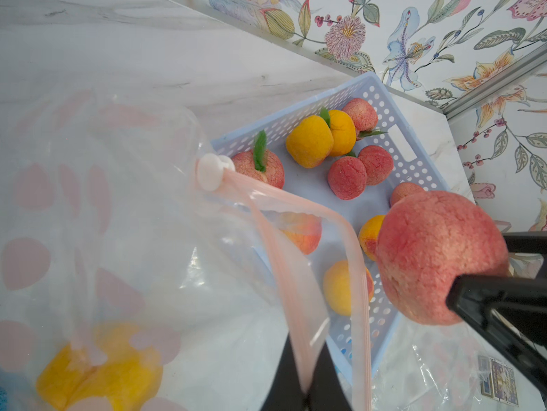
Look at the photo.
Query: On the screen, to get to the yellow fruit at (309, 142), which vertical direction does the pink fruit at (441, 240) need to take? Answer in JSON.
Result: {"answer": "up"}
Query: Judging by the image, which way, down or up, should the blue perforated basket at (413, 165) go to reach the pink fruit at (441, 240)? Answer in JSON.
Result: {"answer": "down"}
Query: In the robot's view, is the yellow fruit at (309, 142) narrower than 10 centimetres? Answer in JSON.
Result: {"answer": true}
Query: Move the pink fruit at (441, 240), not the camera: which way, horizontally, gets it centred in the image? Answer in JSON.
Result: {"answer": "left"}
